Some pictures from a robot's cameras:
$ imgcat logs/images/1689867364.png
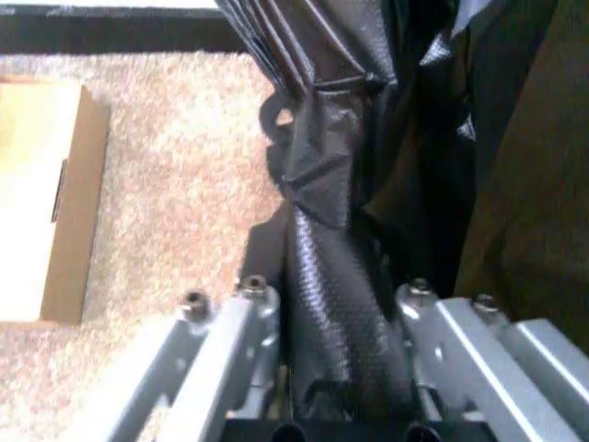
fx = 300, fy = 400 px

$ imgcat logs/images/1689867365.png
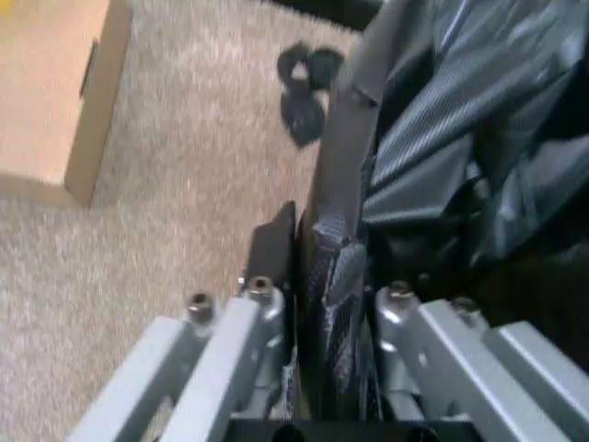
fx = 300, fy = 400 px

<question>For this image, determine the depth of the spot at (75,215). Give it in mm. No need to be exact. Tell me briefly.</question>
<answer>That's 301 mm.</answer>
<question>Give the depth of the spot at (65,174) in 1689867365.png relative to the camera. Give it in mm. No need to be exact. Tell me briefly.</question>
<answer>Somewhere near 260 mm.</answer>
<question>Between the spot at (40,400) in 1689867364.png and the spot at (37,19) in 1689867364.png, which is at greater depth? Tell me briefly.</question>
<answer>The spot at (37,19) in 1689867364.png is deeper.</answer>
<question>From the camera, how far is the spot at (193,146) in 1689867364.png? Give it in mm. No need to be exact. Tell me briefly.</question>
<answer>Looks like 375 mm.</answer>
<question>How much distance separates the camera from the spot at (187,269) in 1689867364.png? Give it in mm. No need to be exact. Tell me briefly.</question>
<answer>The camera is 339 mm from the spot at (187,269) in 1689867364.png.</answer>
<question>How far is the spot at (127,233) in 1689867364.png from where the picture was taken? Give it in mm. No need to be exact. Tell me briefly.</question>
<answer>It's roughly 346 mm from the lens.</answer>
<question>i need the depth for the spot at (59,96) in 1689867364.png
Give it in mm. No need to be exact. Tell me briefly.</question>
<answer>Estimated at 331 mm.</answer>
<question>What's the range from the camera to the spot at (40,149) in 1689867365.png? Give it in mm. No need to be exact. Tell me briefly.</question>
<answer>About 254 mm.</answer>
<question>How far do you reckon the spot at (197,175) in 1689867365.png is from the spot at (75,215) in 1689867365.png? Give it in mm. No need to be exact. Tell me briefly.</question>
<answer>roughly 126 mm</answer>
